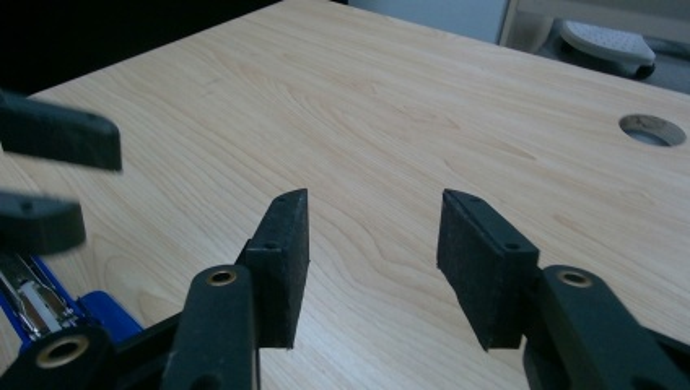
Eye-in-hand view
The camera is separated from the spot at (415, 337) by 20 cm.
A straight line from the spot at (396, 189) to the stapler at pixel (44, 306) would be 23 cm long.
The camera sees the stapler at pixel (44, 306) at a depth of 18 cm.
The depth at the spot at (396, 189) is 28 cm.
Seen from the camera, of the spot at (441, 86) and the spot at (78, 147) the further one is the spot at (441, 86).
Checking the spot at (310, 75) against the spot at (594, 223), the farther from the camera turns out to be the spot at (310, 75).
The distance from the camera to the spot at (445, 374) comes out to 18 cm.
